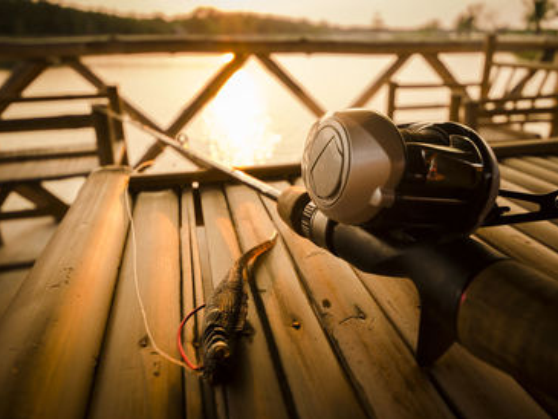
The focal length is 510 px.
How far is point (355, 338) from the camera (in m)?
0.201
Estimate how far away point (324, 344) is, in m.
0.198
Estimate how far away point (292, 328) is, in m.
0.207
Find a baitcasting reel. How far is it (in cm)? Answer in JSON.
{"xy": [433, 179], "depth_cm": 15.7}
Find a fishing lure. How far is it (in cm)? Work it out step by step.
Position in the image: (228, 315)
Endpoints: (207, 380), (272, 234)
Size in the image = sqrt((272 - 207)^2 + (380 - 234)^2) = 160 px
Actual size ≈ 6.1 cm
Depth = focal length * actual size / size in the image = 510 * 6.1 / 160 = 19.4 cm
